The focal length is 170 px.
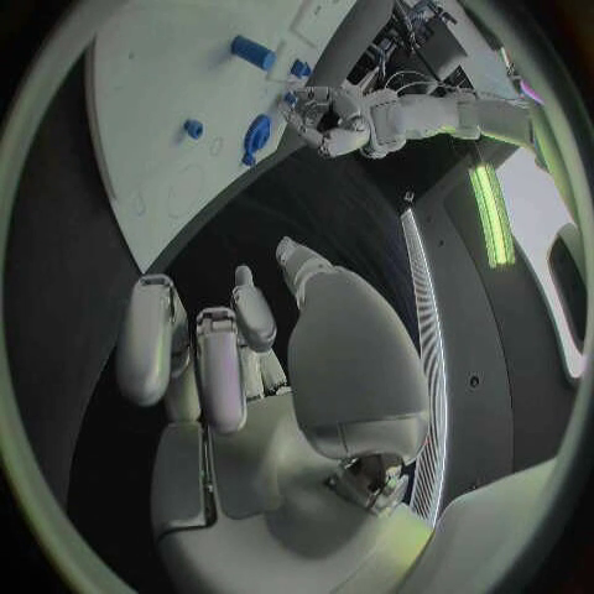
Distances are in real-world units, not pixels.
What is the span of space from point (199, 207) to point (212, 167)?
0.06m

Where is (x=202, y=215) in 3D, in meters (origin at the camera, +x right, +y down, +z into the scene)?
(-0.180, -0.129, 0.287)

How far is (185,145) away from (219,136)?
0.06m

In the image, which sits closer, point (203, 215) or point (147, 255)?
point (147, 255)

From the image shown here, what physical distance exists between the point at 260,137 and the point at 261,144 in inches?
0.54

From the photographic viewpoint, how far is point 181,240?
25.3 centimetres

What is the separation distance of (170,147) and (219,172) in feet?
0.40

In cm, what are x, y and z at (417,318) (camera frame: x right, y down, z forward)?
(153.1, 21.8, 168.6)

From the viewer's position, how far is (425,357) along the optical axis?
1.42 m

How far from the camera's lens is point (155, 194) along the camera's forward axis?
123 mm

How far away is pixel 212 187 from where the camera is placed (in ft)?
0.74

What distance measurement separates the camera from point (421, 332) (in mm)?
1574

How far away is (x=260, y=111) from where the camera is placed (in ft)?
0.65

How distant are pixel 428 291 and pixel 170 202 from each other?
2413mm

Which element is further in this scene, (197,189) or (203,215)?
(203,215)

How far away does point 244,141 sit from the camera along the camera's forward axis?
222 millimetres

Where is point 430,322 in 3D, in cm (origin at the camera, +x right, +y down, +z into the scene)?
(159.0, 24.0, 152.3)

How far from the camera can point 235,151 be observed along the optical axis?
22.0 cm

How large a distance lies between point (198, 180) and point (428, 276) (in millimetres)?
2468

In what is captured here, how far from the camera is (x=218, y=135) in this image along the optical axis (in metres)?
0.16
